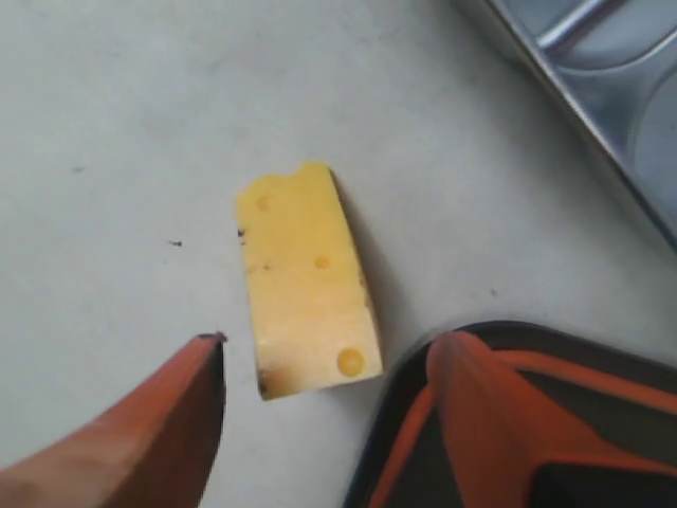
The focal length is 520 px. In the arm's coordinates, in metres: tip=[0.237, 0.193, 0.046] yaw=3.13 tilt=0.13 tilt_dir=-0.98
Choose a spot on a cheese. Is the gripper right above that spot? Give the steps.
Cheese: pixel (313, 322)
Where the gripper would land: (339, 326)
Offset right in the image: about -0.008 m
Offset up in the image: about 0.001 m
Image right, in the arm's axes = (cos(yaw), sin(yaw)) = (cos(3.13), sin(3.13)) = (-1.000, 0.012)
Image up, in the arm's axes = (-sin(yaw), cos(yaw)) = (-0.012, -1.000)
Move = offset right * image right + offset up * image up = -0.008 * (-1.000, 0.012) + 0.001 * (-0.012, -1.000) = (0.008, -0.001) m
Target = tip + move = (0.237, 0.193) + (0.008, -0.001) = (0.245, 0.192) m
Distance to move = sqrt(0.008^2 + (-0.001)^2) = 0.008 m
Lined up (within 0.02 m)? 0.008 < 0.02, so yes
